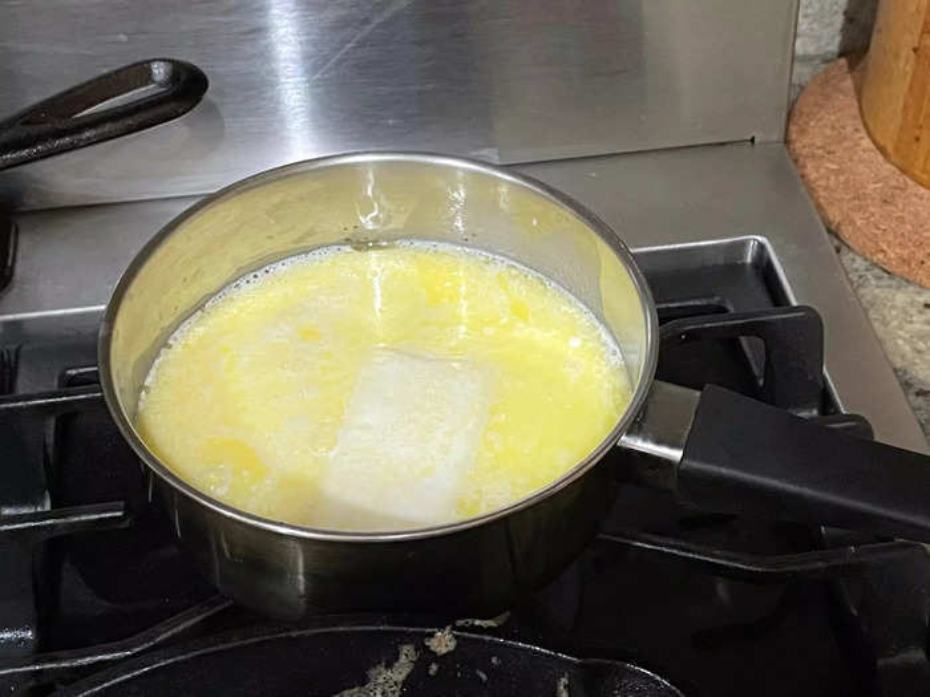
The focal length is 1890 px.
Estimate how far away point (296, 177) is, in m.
0.593
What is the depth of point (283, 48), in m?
0.644
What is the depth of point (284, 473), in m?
0.556
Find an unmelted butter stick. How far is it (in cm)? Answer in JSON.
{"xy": [404, 442], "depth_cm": 56.3}
